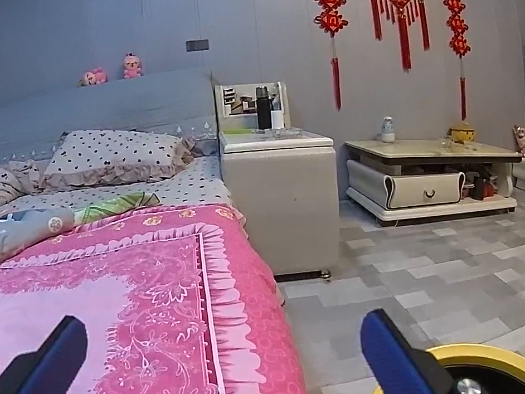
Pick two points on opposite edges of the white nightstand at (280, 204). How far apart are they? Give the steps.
True size ≈ 57.5 cm
Endpoints: (277, 137), (284, 274)
Size in pixels = sqrt((284 - 277)^2 + (274 - 137)^2) = 137 px
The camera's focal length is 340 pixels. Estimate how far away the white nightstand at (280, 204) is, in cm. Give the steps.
Depth = focal length * true size / size in pixels = 340 * 57.5 / 137 = 142.7 cm
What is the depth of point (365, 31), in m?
2.163
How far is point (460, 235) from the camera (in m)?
1.686
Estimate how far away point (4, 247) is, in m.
0.712
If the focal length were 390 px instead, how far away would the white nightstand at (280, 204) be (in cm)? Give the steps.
Depth = focal length * true size / size in pixels = 390 * 57.5 / 137 = 163.7 cm
